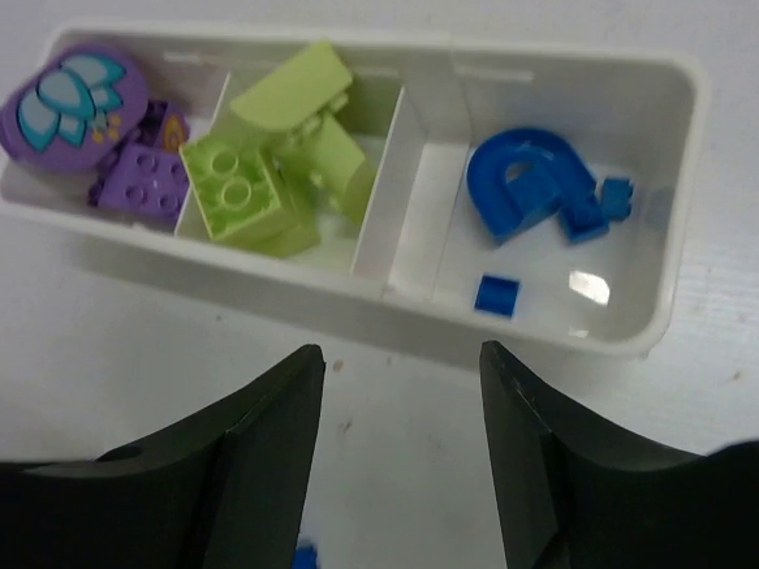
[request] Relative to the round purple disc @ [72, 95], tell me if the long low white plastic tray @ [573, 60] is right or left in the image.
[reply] right
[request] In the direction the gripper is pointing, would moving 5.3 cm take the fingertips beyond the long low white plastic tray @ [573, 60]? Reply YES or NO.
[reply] NO
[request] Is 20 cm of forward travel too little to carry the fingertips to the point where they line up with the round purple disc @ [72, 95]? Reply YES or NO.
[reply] NO
